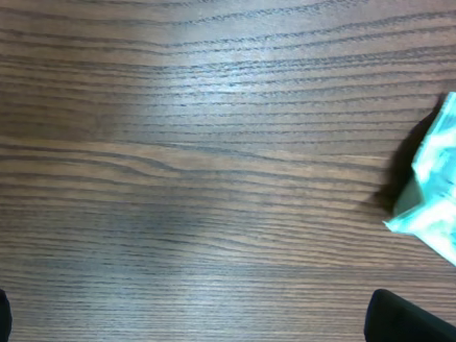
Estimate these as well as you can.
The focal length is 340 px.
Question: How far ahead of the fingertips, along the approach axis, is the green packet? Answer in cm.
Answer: It's 10.9cm.

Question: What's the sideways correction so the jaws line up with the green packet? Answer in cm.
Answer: I'd say 16.7cm to the right.

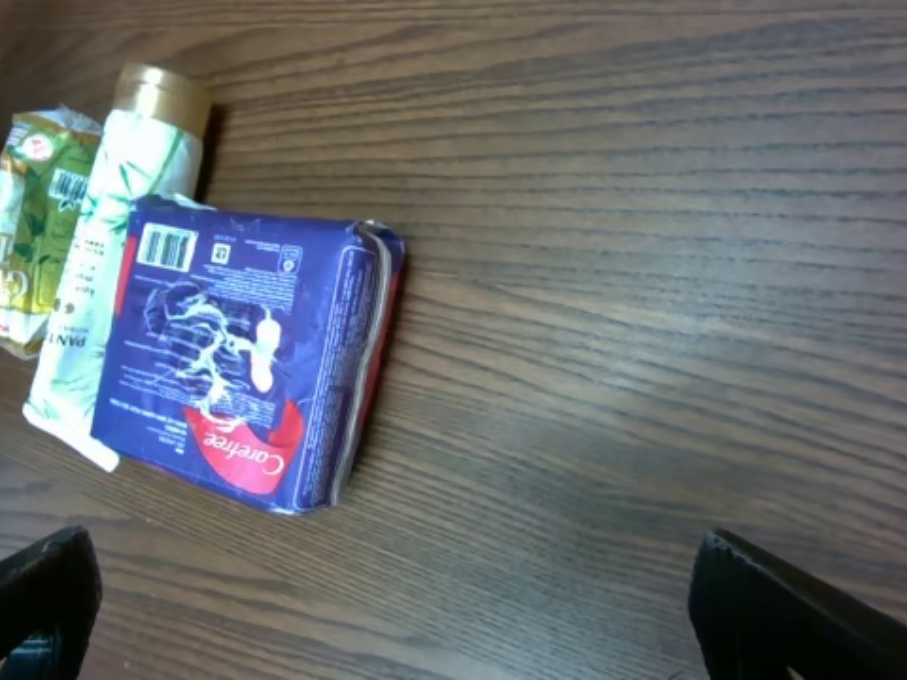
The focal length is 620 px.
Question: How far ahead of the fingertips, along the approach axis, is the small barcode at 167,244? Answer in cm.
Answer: It's 19.3cm.

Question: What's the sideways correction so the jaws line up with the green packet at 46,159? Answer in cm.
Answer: I'd say 18.8cm to the left.

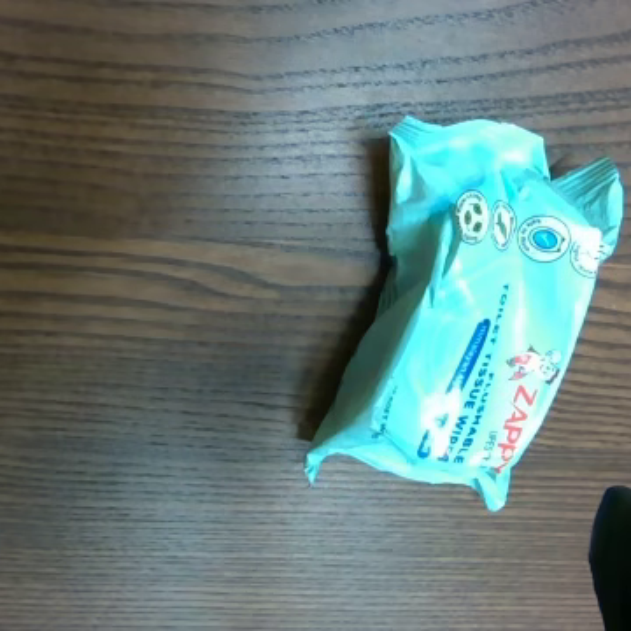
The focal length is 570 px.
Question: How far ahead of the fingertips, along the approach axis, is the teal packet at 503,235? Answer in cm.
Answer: It's 8.1cm.

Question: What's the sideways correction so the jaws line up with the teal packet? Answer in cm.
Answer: I'd say 6.2cm to the right.

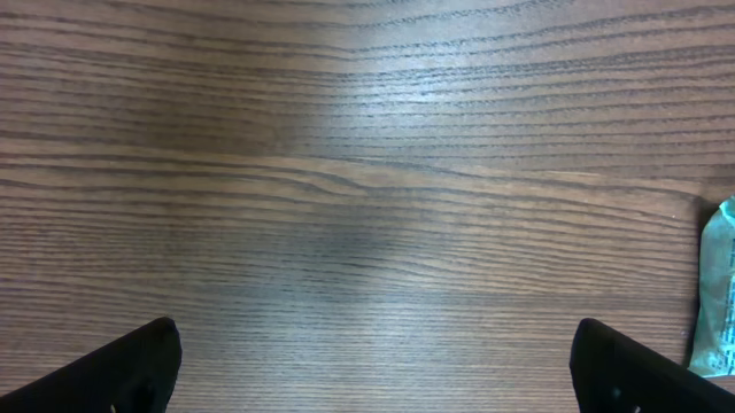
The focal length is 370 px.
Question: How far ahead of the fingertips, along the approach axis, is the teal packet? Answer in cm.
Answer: It's 10.9cm.

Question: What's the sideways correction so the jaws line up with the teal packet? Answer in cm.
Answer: I'd say 23.1cm to the right.

